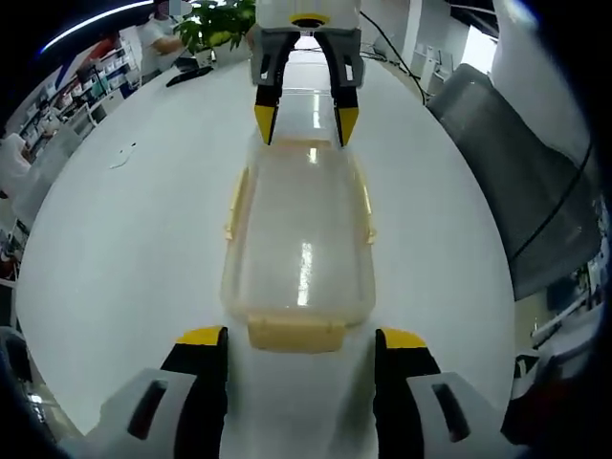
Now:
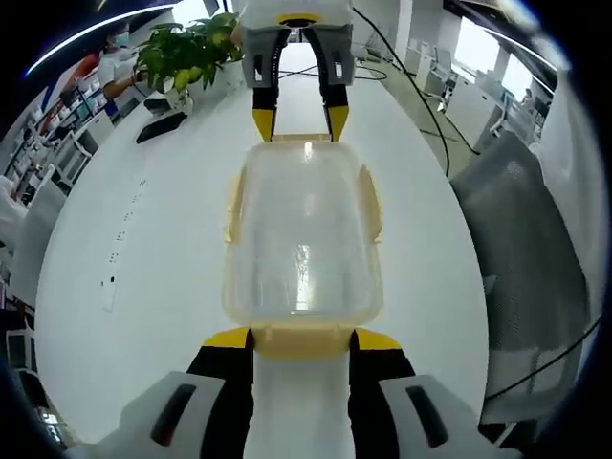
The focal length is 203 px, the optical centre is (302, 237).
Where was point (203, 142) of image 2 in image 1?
[229, 76]
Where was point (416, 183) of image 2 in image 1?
[393, 98]
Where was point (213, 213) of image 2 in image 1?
[237, 98]
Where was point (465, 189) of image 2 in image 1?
[437, 110]
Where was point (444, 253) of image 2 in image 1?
[418, 128]
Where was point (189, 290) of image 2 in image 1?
[209, 128]
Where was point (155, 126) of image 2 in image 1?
[184, 75]
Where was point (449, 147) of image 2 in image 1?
hidden
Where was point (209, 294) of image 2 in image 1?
[226, 126]
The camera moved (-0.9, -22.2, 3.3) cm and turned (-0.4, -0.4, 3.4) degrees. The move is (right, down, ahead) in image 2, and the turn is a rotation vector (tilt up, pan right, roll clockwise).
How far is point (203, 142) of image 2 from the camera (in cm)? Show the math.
In image 1: (229, 76)
Lens distortion: too large to triangulate
Estimated depth ≈ 35.5 cm
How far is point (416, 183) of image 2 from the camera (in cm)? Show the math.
In image 1: (393, 98)
Lens distortion: too large to triangulate
Estimated depth ≈ 28.9 cm
